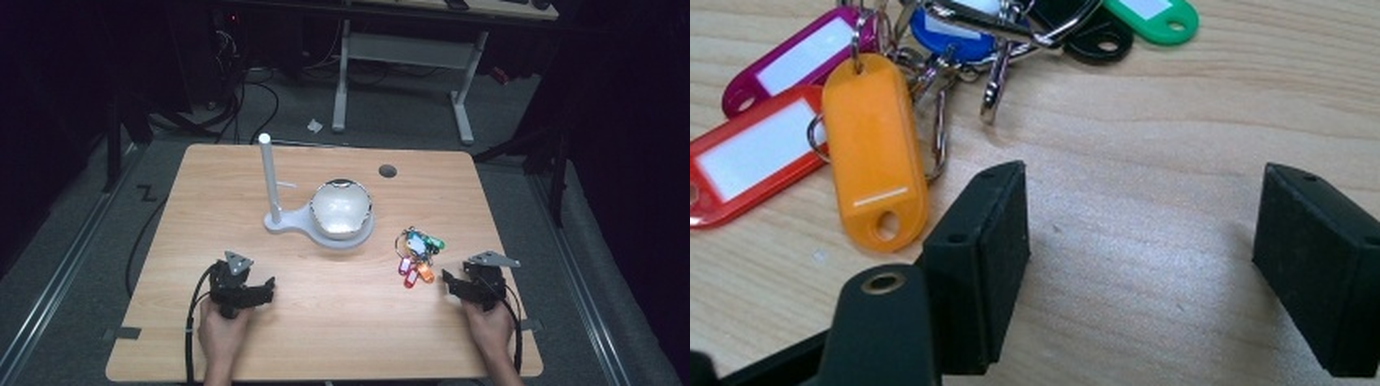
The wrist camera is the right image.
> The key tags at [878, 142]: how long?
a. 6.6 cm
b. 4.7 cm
b. 4.7 cm
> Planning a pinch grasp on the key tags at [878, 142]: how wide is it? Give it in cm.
2.0 cm.
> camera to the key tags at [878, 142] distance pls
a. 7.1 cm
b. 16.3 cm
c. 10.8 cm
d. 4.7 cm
c. 10.8 cm
